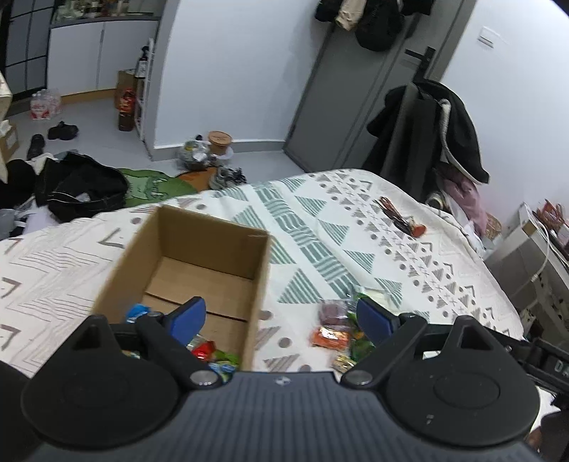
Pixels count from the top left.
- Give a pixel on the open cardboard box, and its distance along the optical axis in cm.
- (199, 245), 34 centimetres
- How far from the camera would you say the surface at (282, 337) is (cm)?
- 33 centimetres
